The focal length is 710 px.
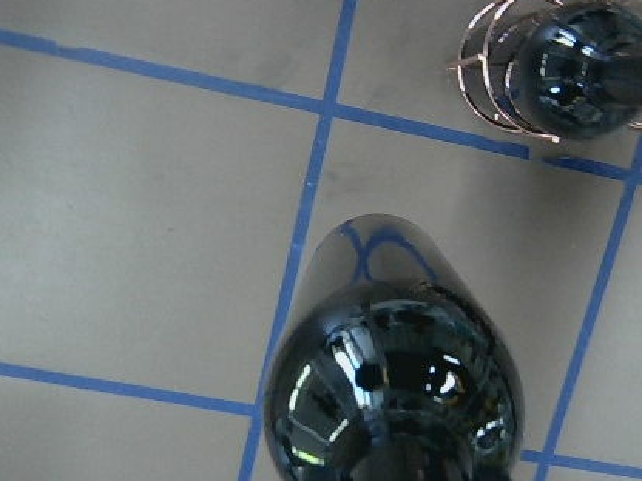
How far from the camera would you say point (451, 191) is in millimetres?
525

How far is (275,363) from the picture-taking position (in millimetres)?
193

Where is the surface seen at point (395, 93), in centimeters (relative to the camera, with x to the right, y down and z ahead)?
(5.4, -10.5, 50.9)

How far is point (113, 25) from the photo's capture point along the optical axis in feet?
1.615

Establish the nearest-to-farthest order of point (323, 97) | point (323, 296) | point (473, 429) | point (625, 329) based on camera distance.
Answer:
1. point (473, 429)
2. point (323, 296)
3. point (323, 97)
4. point (625, 329)

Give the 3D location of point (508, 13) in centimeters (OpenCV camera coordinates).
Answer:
(13.3, -16.1, 50.0)

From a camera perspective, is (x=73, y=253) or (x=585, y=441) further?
(x=585, y=441)

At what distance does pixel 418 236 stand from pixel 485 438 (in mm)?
135

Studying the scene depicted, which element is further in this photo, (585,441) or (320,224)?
(585,441)

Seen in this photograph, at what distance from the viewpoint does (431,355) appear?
0.174 m

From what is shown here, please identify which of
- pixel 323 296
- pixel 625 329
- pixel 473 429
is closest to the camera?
pixel 473 429

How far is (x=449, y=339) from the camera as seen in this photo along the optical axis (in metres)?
0.178

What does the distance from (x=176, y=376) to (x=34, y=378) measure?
10.4cm

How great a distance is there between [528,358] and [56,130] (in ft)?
1.281

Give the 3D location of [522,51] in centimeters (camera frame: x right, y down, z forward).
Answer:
(10.4, -9.8, 36.4)

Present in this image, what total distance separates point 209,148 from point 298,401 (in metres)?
0.356

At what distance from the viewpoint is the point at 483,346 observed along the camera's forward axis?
0.183m

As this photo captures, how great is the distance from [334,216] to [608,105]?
0.766 feet

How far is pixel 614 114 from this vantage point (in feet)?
1.146

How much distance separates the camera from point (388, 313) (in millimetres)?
182

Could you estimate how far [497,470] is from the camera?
152 mm

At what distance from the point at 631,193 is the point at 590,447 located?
0.695ft

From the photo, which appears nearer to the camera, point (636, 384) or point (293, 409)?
point (293, 409)
